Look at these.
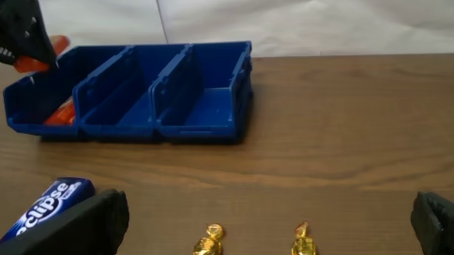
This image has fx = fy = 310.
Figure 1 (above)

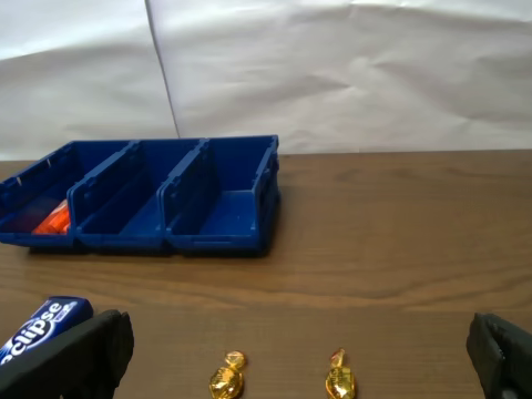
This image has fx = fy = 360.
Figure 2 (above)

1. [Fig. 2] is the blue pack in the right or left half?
left
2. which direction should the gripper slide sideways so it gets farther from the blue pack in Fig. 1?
right
